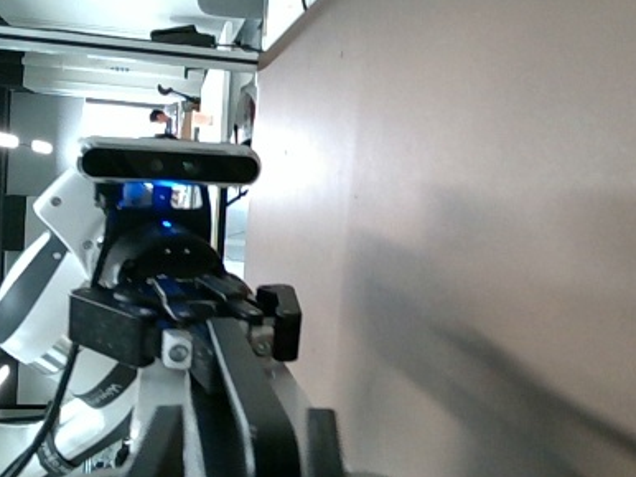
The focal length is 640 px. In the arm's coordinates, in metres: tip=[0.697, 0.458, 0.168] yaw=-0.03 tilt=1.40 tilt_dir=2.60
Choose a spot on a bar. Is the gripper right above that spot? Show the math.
Bar: at (252, 391)
Spot straight below the gripper: (245, 444)
Offset right in the picture: about 0.011 m
Offset up in the picture: about 0.012 m
Picture right, in the arm's axes = (cos(yaw), sin(yaw)) = (cos(-0.03), sin(-0.03)) = (1.000, -0.030)
Picture up, in the arm's axes = (-sin(yaw), cos(yaw)) = (0.030, 1.000)
Move = offset right * picture right + offset up * picture up = 0.011 * (1.000, -0.030) + 0.012 * (0.030, 1.000) = (0.011, 0.012) m
New position = tip + move = (0.697, 0.458) + (0.011, 0.012) = (0.708, 0.470) m
Distance to move = sqrt(0.011^2 + 0.012^2) = 0.016 m
Lined up (within 0.02 m)? 0.016 < 0.02, so yes
